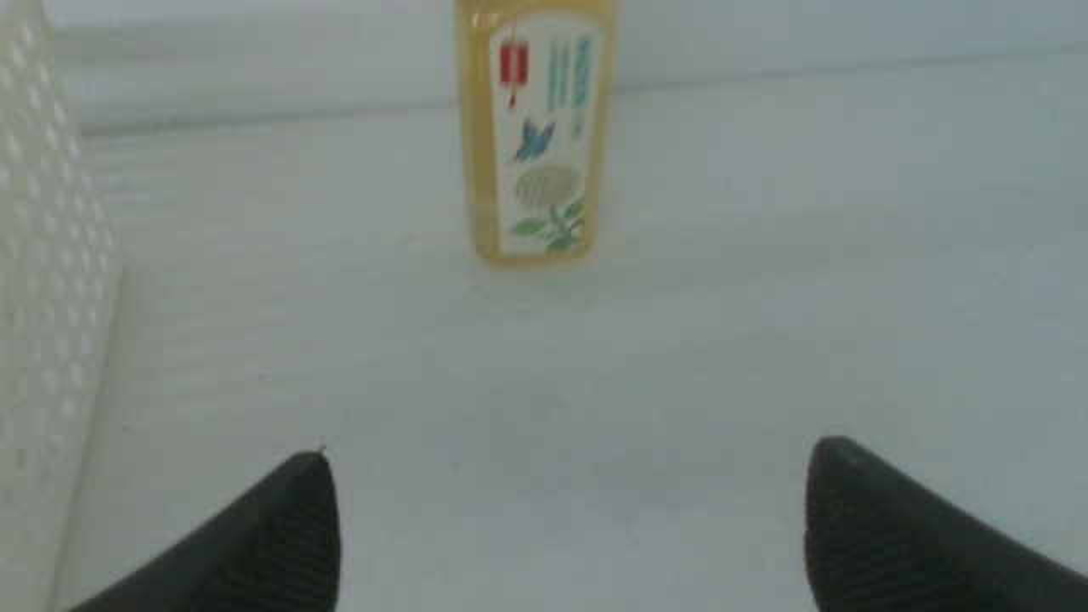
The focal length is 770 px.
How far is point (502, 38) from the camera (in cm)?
27.6
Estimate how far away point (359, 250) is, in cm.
38.3
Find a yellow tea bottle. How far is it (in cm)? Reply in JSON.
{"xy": [534, 43], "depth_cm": 27.6}
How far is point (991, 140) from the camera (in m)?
0.468
